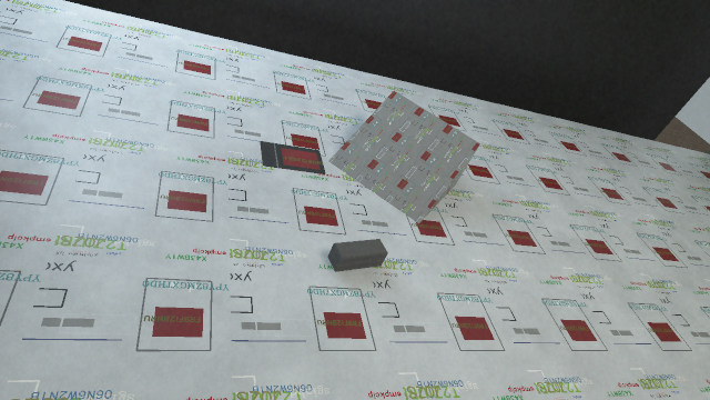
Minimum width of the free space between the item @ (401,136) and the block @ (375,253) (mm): 101
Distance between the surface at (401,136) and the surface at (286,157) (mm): 171
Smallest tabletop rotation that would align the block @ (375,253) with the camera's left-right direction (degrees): 25
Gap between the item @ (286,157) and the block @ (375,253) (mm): 142
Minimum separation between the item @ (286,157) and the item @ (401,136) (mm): 9
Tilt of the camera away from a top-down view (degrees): 53
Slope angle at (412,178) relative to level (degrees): 30
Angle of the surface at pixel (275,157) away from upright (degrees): 90
